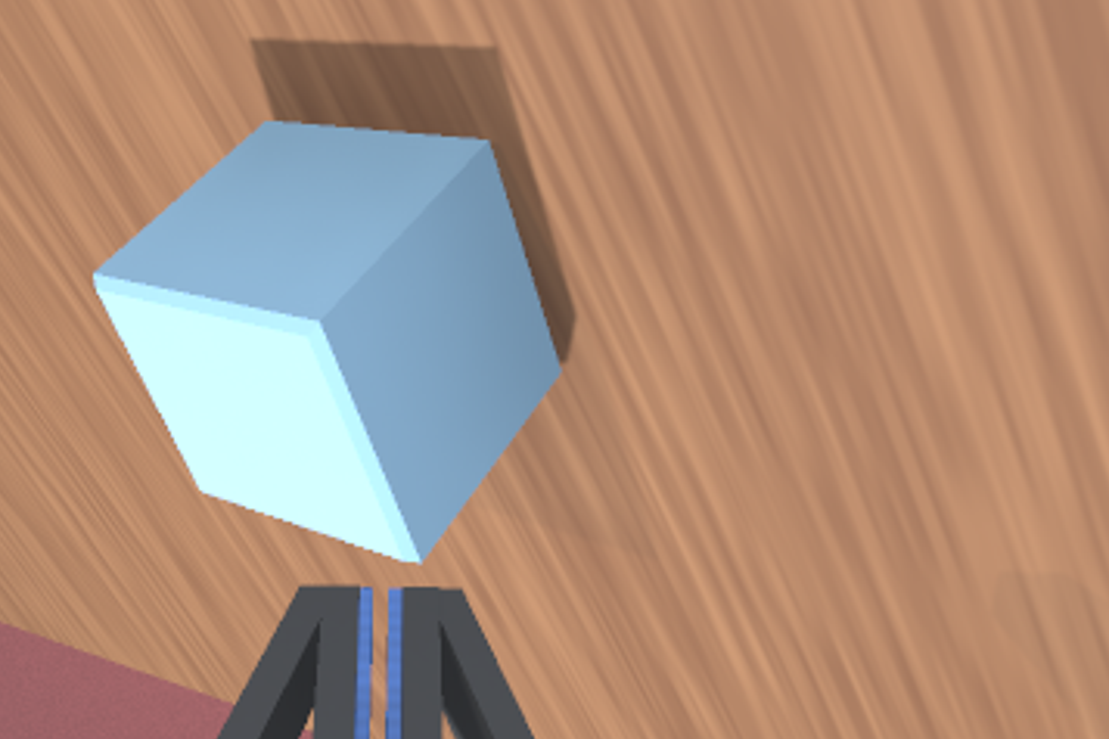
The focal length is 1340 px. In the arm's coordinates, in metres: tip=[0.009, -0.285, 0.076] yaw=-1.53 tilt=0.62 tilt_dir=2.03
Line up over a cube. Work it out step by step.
Cube: pixel (340, 327)
Spot straight below the gripper: (800, 49)
Offset right in the image ≈ -0.034 m
Offset up in the image ≈ -0.032 m
Image right, in the arm's axes = (cos(yaw), sin(yaw)) = (cos(-1.53), sin(-1.53)) = (0.041, -0.999)
Image up, in the arm's axes = (-sin(yaw), cos(yaw)) = (0.999, 0.041)
Move = offset right · image right + offset up · image up = -0.034 · (0.041, -0.999) + (-0.032) · (0.999, 0.041) = (-0.033, 0.033) m
New position = tip + move = (0.009, -0.285) + (-0.033, 0.033) = (-0.024, -0.252) m
Distance to move = √((-0.033)² + 0.033²) = 0.047 m
Lined up before the move (within 0.02 m)? 0.047 ≥ 0.02, so no
